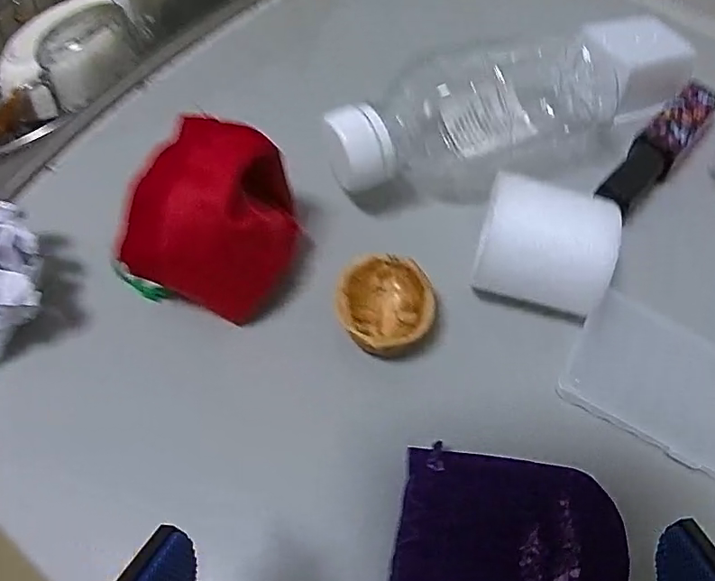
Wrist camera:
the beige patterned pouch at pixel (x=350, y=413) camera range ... Not in view.
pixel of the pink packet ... Not found.
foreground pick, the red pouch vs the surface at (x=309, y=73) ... The red pouch.
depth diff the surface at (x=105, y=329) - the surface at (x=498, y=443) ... 3 cm.
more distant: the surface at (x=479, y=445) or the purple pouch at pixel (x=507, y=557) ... The surface at (x=479, y=445).
